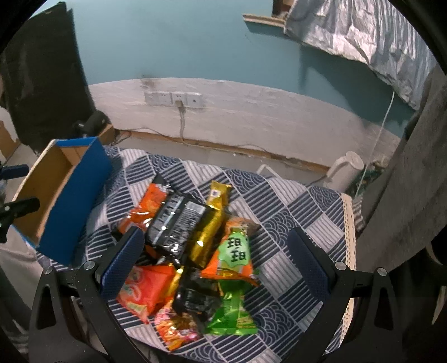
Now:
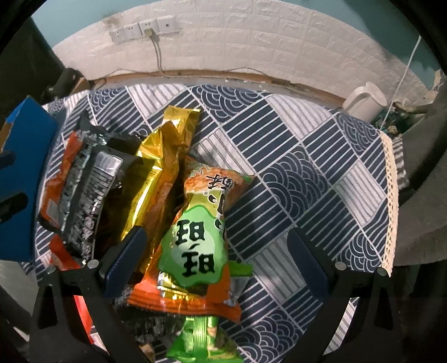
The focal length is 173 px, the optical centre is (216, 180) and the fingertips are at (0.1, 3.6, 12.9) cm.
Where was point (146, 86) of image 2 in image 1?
[195, 163]
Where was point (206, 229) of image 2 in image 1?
[241, 241]
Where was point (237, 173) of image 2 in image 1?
[252, 221]
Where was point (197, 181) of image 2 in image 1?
[234, 222]
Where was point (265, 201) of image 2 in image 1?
[265, 238]
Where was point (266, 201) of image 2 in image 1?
[265, 238]
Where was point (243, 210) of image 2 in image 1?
[253, 242]
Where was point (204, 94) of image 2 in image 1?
[233, 176]
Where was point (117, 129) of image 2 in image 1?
[175, 187]
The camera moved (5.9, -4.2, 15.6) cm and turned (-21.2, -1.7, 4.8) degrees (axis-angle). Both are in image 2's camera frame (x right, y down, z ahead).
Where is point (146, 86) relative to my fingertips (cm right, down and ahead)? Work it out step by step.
Match in image 1: (195, 163)
Lens distortion: too large to triangulate
Estimated depth ≈ 21.6 cm
Right of the camera ≈ -10.5 cm
Down from the camera ≈ -14.2 cm
From the fingertips = (right, down, depth) − fingertips = (-10.5, -14.2, 21.6) − (0.1, 3.6, 12.9) = (-10.6, -17.8, 8.7) cm
Between the fingers? no
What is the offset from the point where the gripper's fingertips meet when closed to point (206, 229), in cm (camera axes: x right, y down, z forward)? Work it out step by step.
Match in image 1: (241, 241)
Lens distortion: too large to triangulate
Estimated depth ≈ 11.8 cm
Right of the camera = (x − centre x) × depth / focal length = (206 − 216) × 11.8 / 173 = -0.7 cm
Down from the camera = (y − centre y) × depth / focal length = (229 − 180) × 11.8 / 173 = 3.3 cm
From the fingertips = (right, down, depth) − fingertips = (-0.7, 3.3, 11.8) − (0.1, 3.6, 12.9) = (-0.8, -0.3, -1.1) cm
Between the fingers? yes
